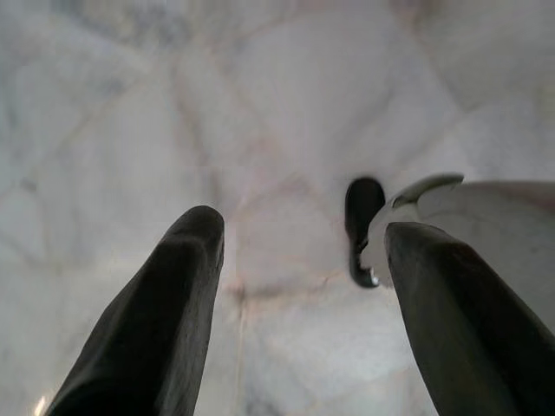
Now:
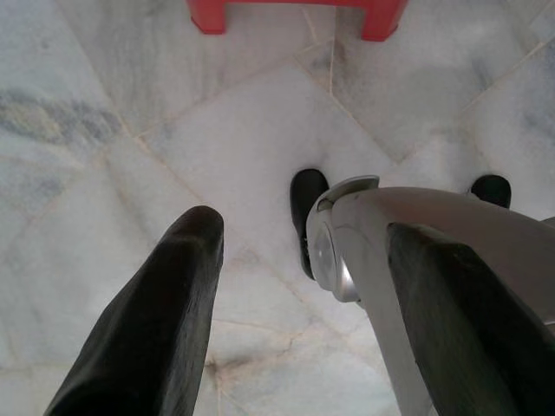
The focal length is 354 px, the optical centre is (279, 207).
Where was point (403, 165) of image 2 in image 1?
[470, 116]
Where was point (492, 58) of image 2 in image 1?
out of view
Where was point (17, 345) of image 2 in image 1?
[53, 242]
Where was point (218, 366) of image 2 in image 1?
[246, 293]
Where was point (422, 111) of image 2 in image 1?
[499, 63]
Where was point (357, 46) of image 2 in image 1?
out of view
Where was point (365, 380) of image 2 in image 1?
[394, 334]
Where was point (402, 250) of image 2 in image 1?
on the gripper
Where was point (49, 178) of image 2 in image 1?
[114, 78]
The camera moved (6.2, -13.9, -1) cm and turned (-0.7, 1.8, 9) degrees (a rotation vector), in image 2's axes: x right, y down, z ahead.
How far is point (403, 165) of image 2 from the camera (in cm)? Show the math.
In image 1: (470, 116)
Lens distortion: small
With the camera's turn undone = (470, 116) rotated by (0.7, -1.8, -9) degrees = (440, 85)
Disparity in y = 85 - 165 = -80 px
Pixels from centre = 85 - 207 = -122 px
Depth = (focal length · move down - pixels from centre · move ahead) / disparity = (354 · (-13.9) - (-122) · (-1)) / (-80) = (-4920.6 - 122) / (-80) = -5042.6 / (-80) = 63.0 cm
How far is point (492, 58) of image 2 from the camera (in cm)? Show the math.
In image 1: out of view, so can't triangulate
Depth ≈ 59.5 cm
